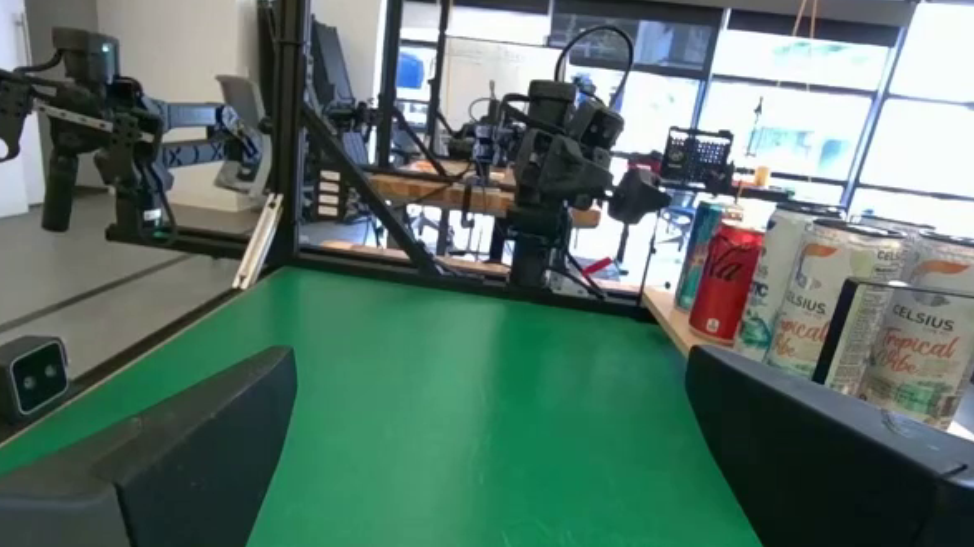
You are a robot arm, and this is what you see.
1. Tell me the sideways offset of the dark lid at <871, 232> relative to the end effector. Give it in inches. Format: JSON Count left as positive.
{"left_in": -12.4}
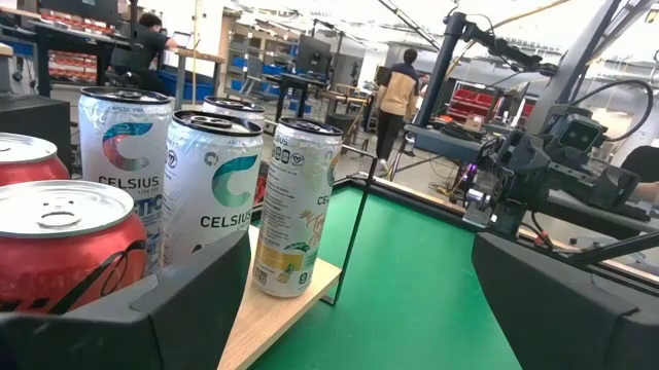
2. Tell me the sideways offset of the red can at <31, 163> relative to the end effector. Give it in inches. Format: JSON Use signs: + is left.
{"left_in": 6.1}
